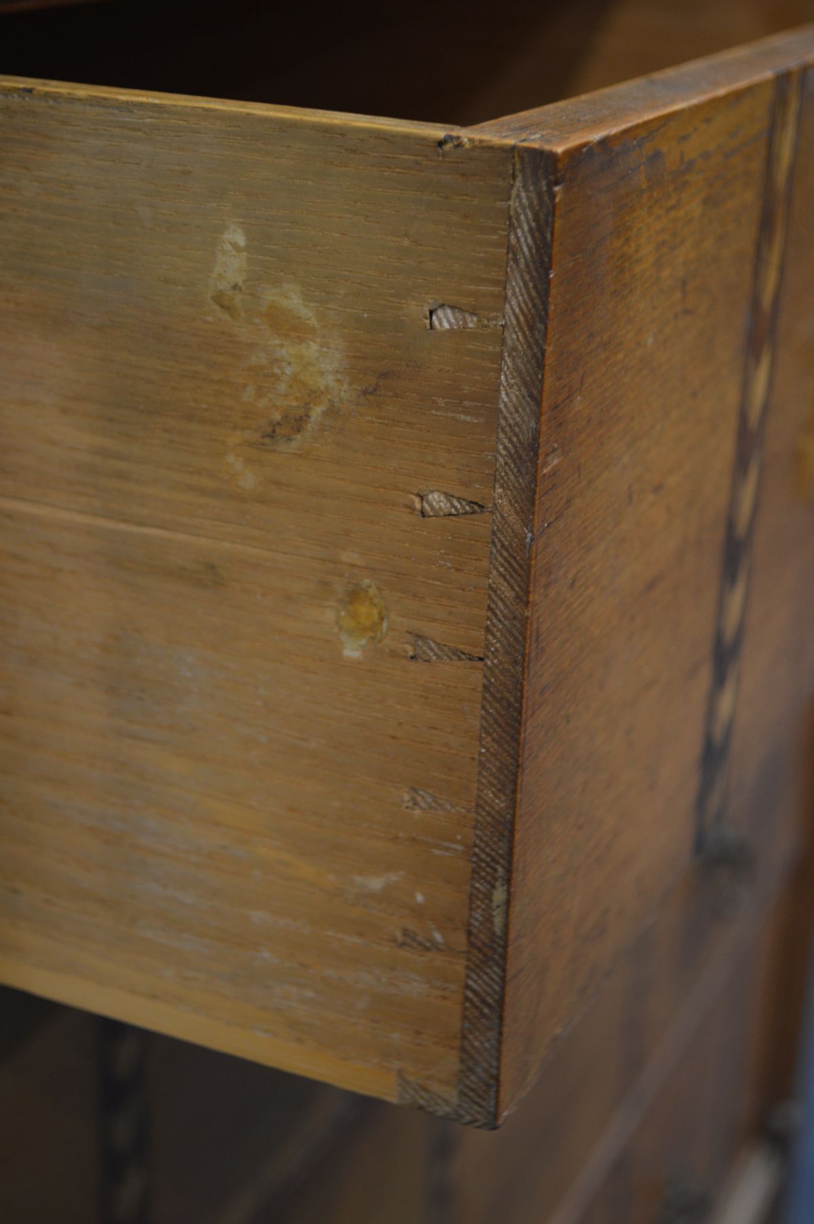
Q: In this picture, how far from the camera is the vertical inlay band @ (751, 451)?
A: 19.2 inches
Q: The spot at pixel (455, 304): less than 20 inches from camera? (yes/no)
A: yes
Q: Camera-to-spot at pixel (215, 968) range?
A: 16.3 inches
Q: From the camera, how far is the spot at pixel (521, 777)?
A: 14.7 inches
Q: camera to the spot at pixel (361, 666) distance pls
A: 14.9 inches
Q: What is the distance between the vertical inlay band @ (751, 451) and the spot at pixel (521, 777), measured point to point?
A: 5.7 inches
